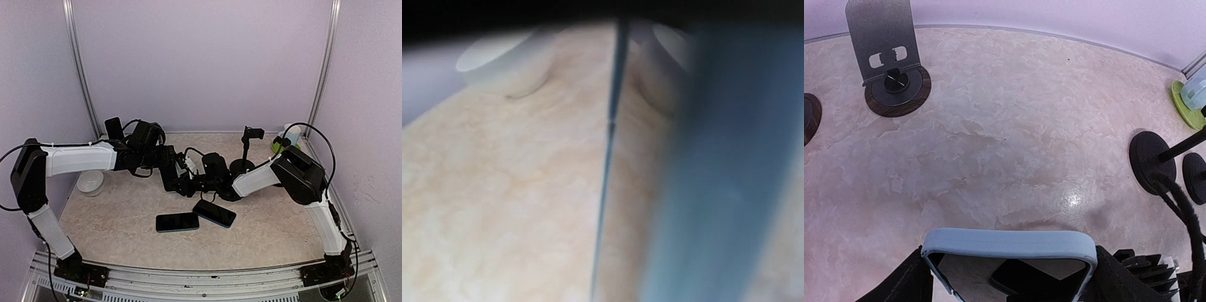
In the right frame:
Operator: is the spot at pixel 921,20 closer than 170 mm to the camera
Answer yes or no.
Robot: No
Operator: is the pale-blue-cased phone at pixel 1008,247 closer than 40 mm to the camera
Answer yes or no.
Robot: No
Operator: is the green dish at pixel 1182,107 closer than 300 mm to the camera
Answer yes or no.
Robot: No
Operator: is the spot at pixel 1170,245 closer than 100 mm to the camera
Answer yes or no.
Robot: No
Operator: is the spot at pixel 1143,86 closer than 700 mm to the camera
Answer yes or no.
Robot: Yes
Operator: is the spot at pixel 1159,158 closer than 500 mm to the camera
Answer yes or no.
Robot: Yes
